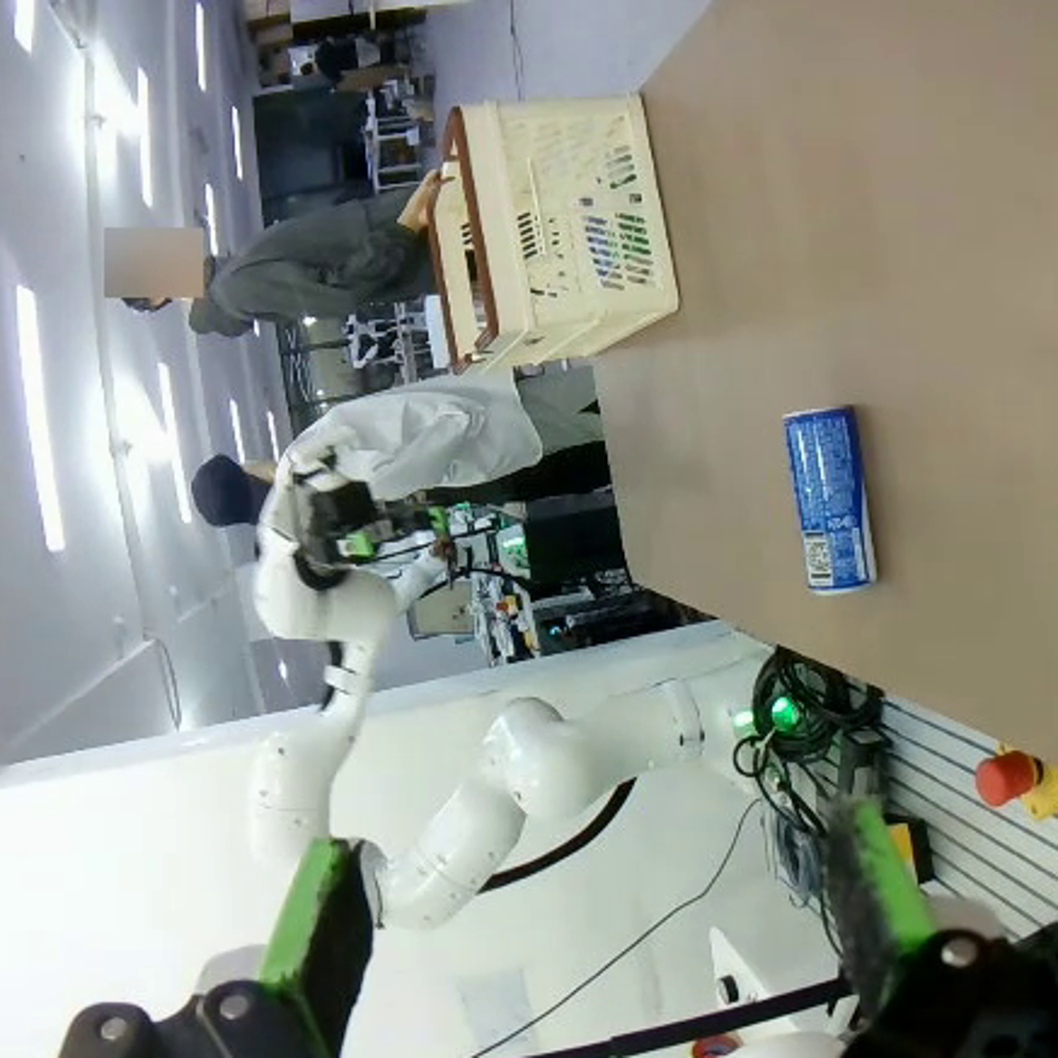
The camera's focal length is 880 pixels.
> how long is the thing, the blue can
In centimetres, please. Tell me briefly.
Roughly 13.3 cm.
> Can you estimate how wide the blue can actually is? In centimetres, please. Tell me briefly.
Approximately 5.2 cm.
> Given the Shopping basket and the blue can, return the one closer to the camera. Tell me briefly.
The blue can is the nearer one.
